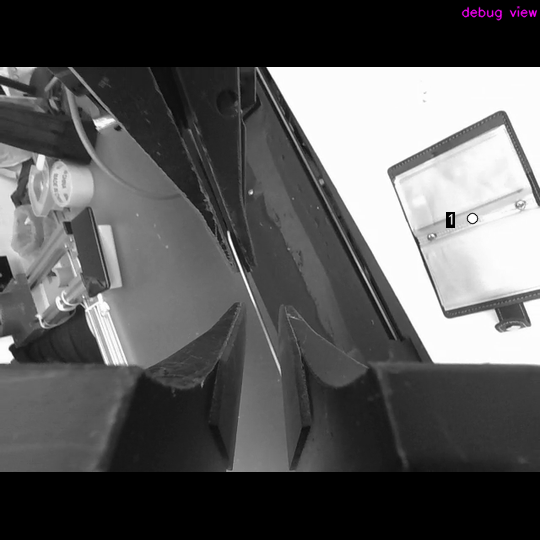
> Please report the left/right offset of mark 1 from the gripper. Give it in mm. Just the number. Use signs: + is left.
-185
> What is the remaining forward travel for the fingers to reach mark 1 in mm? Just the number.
142
